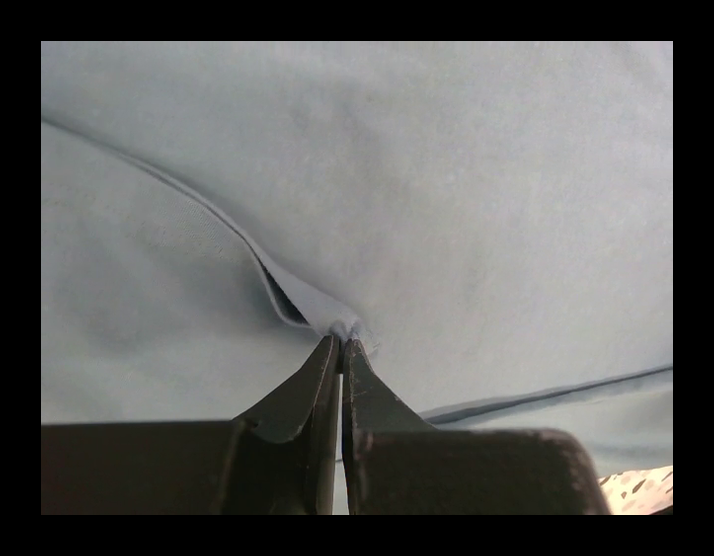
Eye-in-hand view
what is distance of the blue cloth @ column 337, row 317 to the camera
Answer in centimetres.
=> Judging by eye, the blue cloth @ column 337, row 317 is 17.2cm from the camera.
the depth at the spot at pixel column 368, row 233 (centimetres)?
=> Looking through the camera, the spot at pixel column 368, row 233 is about 17.6cm away.
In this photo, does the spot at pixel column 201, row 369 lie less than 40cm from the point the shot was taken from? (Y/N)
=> Y
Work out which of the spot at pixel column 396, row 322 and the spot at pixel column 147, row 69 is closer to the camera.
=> For the spot at pixel column 396, row 322 versus the spot at pixel column 147, row 69, closer to the camera is the spot at pixel column 147, row 69.
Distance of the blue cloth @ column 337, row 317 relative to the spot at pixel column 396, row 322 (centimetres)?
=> The spot at pixel column 396, row 322 and the blue cloth @ column 337, row 317 are 4.1cm apart.
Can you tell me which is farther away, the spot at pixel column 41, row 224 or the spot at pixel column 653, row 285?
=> When the spot at pixel column 41, row 224 and the spot at pixel column 653, row 285 are compared by camera distance, the farther is the spot at pixel column 653, row 285.
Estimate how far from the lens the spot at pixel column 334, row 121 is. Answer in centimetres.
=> The spot at pixel column 334, row 121 appears at a camera distance of 15.2cm.
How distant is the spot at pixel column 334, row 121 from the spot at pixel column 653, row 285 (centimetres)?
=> From the spot at pixel column 653, row 285 to the spot at pixel column 334, row 121 it is 25.5cm.
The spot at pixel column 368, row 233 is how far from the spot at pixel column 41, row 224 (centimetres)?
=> The distance of the spot at pixel column 41, row 224 from the spot at pixel column 368, row 233 is about 12.1cm.
